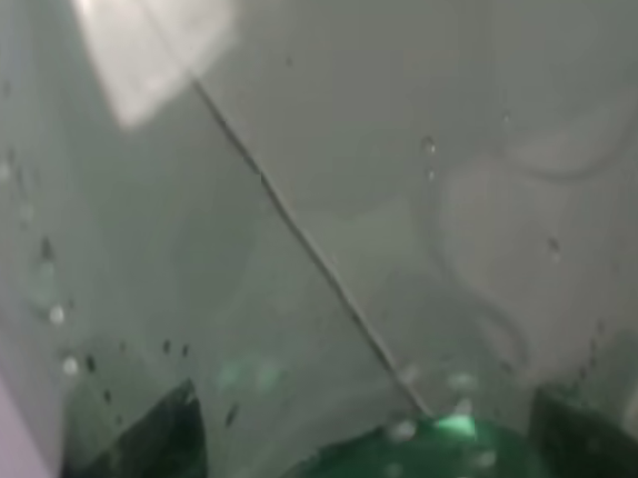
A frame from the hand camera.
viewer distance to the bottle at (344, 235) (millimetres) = 303
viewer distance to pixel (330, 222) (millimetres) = 302
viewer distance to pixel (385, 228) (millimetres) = 302
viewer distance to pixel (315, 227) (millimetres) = 303
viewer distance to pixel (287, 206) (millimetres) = 301
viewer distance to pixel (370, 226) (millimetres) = 302
